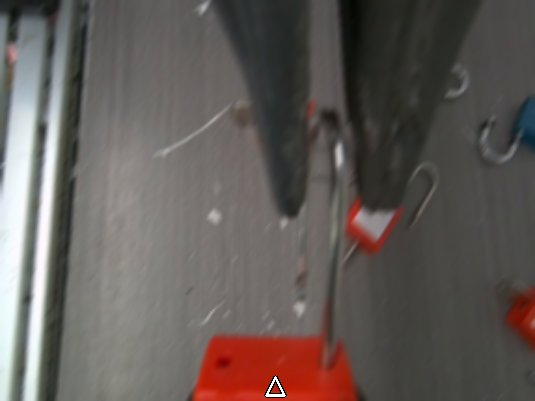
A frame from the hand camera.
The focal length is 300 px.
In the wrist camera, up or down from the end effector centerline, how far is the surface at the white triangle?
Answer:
Up by 0.9 inches.
